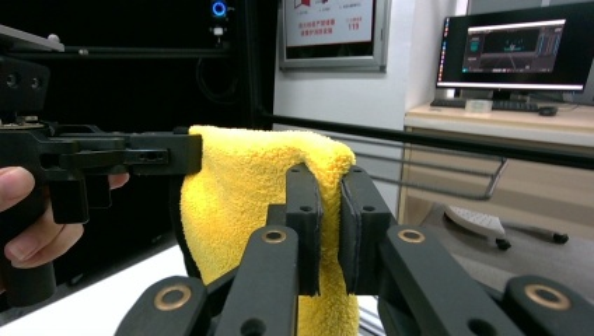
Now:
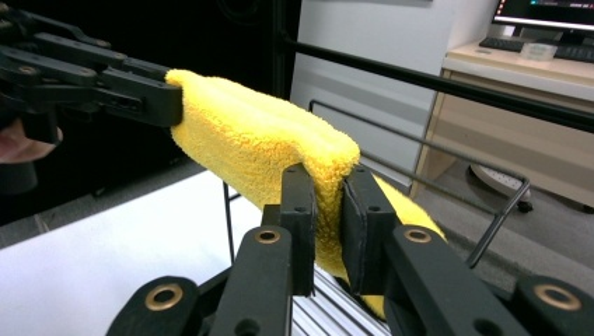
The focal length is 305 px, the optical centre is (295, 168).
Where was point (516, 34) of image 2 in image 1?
[457, 95]
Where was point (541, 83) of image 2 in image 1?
[488, 129]
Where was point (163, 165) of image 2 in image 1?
[145, 244]
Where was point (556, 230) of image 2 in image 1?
[537, 262]
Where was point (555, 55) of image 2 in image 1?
[492, 107]
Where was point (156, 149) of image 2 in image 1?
[139, 227]
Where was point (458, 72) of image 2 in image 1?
[418, 127]
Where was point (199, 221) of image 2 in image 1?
hidden
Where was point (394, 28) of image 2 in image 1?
[357, 97]
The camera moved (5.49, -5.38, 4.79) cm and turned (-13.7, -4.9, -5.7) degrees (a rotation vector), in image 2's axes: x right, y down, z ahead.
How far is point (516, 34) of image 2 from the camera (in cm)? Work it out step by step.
Match in image 1: (457, 95)
Lens distortion: small
With the camera's turn undone = (457, 95) rotated by (13.7, 4.9, 5.7) degrees = (520, 26)
Shift in y = 26 − 34 = -8 px, too small to triangulate
Depth by eye ≈ 142.9 cm
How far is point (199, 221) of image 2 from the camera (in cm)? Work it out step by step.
Match in image 1: hidden, so can't triangulate
Depth by eye ≈ 52.7 cm
